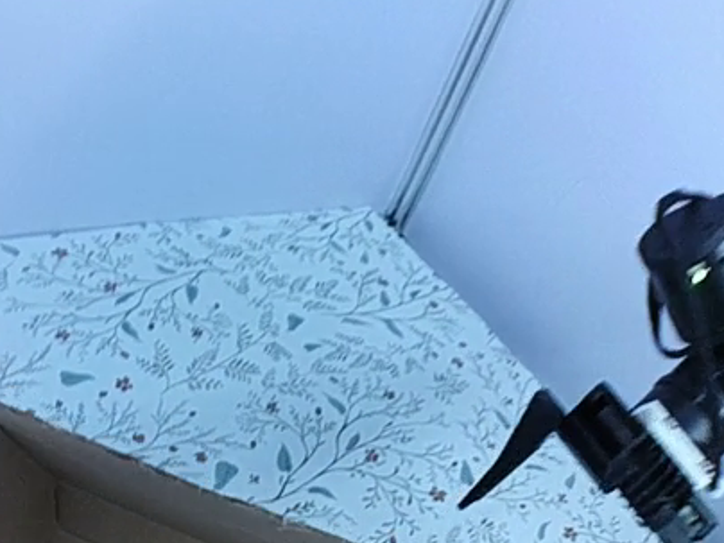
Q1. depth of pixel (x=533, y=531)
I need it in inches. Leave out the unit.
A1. 22

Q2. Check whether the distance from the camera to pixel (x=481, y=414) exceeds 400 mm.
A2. Yes

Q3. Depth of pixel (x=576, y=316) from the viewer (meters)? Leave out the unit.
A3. 0.80

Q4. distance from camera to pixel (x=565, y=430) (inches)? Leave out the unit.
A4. 13

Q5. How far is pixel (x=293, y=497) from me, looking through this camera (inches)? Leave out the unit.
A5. 20

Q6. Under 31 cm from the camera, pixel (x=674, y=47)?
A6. No

